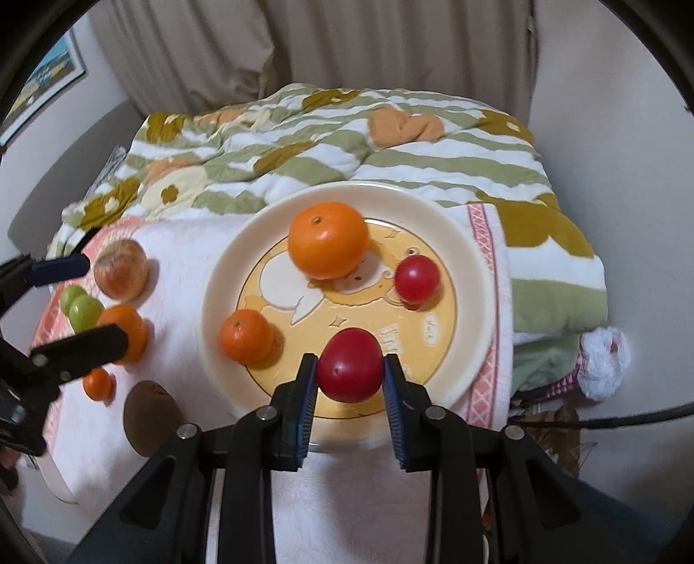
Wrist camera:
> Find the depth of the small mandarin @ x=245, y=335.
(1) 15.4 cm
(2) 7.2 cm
(1) 15.4 cm
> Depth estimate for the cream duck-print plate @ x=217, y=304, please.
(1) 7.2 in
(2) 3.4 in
(1) 7.2 in
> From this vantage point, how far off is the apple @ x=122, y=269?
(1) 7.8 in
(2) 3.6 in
(1) 7.8 in
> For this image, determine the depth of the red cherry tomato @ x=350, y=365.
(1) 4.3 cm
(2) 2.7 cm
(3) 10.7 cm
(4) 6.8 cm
(3) 10.7 cm
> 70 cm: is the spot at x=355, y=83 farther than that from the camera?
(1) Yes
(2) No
(1) Yes
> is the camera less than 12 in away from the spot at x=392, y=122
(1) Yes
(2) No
(2) No
